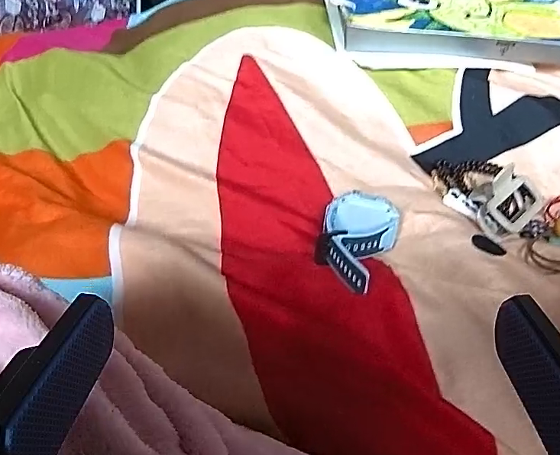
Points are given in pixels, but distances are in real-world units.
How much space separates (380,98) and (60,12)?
111.0 cm

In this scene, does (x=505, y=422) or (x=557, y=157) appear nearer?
(x=505, y=422)

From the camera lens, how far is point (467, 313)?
0.275 metres

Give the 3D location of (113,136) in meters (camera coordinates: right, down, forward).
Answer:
(-0.163, -0.085, 0.430)

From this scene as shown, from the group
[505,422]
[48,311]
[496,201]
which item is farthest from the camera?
[496,201]

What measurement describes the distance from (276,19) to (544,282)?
40.6 centimetres

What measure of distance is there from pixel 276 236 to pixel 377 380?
0.159 m

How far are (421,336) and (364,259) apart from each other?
0.082m

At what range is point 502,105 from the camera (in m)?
0.436

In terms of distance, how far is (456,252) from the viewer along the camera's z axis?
0.324 metres

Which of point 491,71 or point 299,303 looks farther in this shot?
point 491,71

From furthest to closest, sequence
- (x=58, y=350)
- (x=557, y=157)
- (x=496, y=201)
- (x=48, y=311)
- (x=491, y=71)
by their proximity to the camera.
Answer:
(x=491, y=71), (x=557, y=157), (x=496, y=201), (x=48, y=311), (x=58, y=350)

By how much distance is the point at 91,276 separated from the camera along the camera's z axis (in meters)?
0.303

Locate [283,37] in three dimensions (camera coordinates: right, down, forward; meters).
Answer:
(0.003, -0.210, 0.490)

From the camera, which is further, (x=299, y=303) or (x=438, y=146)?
(x=438, y=146)

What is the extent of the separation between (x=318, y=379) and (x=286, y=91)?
305 mm

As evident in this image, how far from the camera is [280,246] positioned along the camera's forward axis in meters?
0.358

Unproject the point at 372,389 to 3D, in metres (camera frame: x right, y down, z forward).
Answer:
(0.046, 0.085, 0.229)

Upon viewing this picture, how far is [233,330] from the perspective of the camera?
0.861ft

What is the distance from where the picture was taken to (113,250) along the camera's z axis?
310 mm

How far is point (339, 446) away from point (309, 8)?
1.615ft

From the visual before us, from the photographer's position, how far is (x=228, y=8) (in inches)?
22.00

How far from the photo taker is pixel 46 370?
0.080 metres
